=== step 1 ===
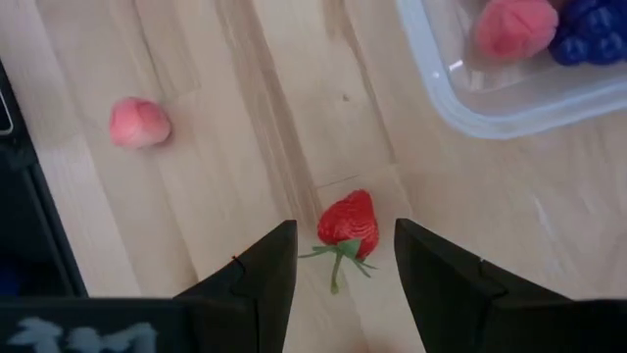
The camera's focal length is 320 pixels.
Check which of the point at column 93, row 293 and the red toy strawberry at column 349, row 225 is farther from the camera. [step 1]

the point at column 93, row 293

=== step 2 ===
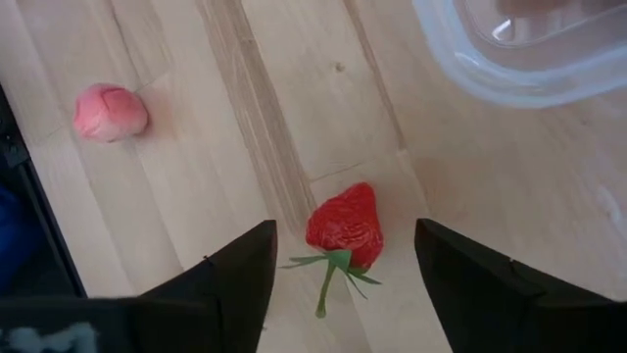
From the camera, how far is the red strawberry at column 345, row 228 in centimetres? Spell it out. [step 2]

twelve centimetres

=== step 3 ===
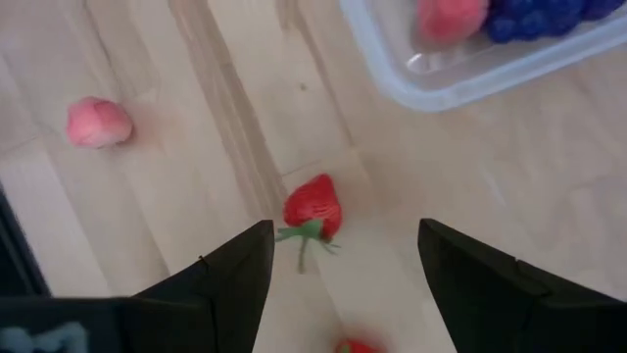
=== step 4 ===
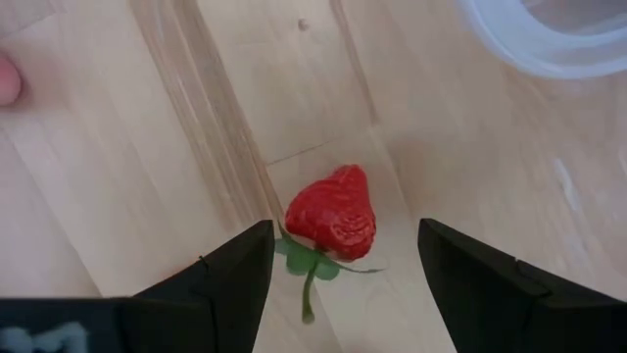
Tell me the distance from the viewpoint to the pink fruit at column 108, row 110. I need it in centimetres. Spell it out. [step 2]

fifteen centimetres

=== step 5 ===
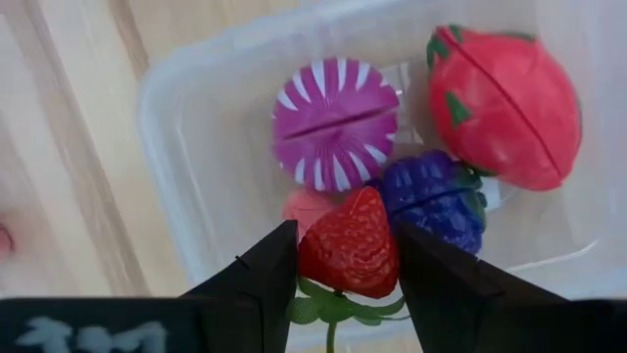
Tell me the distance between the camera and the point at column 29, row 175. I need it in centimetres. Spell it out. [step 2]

twenty-two centimetres

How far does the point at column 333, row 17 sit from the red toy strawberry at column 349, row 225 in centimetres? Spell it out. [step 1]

eleven centimetres

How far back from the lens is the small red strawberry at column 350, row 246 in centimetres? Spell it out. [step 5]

nine centimetres

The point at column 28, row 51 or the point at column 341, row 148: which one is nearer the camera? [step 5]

the point at column 341, row 148

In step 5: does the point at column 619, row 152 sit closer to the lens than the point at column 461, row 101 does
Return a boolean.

false

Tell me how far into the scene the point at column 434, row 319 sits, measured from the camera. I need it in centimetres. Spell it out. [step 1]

eight centimetres

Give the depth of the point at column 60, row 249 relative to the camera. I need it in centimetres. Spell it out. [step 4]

fourteen centimetres

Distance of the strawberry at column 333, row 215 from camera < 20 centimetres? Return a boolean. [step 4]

true

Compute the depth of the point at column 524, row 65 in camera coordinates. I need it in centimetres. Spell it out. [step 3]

sixteen centimetres

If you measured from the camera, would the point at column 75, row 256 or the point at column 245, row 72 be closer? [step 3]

the point at column 245, row 72

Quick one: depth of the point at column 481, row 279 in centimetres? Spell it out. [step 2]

seven centimetres

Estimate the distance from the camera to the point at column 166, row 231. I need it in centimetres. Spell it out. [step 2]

eighteen centimetres

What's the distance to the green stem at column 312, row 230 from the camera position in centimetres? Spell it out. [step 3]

sixteen centimetres

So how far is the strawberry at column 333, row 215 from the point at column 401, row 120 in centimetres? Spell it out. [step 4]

five centimetres

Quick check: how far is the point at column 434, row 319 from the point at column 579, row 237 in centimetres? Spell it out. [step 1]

thirteen centimetres

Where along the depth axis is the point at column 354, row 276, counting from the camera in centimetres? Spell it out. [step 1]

eighteen centimetres

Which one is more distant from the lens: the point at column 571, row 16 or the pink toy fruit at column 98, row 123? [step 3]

the pink toy fruit at column 98, row 123

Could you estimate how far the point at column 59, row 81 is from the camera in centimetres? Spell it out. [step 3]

twenty centimetres

